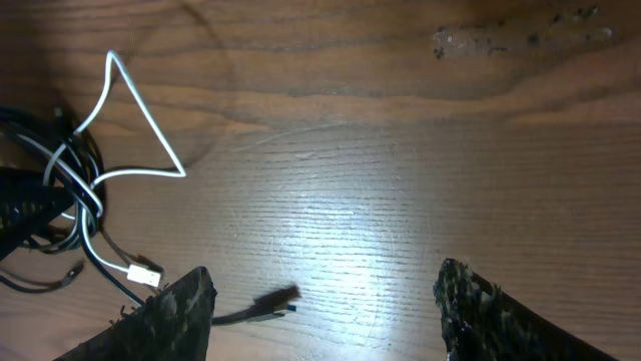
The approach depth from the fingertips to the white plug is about 145 mm.
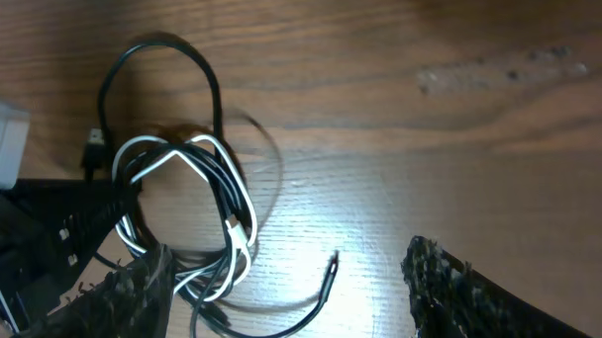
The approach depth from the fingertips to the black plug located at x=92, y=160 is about 164 mm.
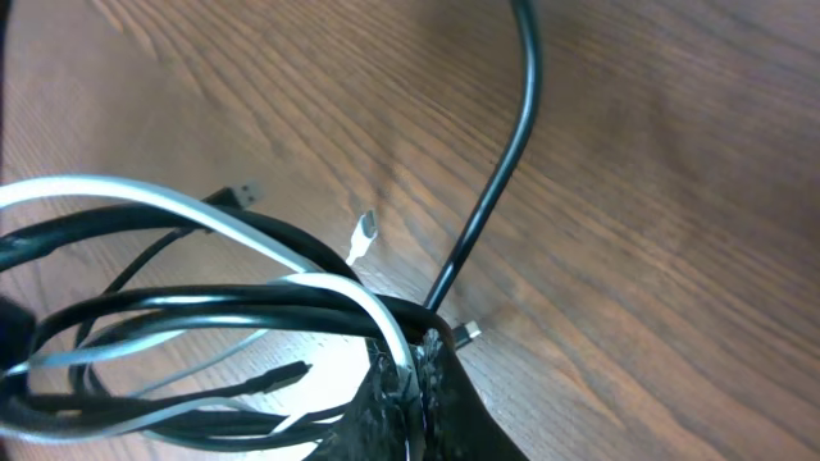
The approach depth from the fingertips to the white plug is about 180 mm.
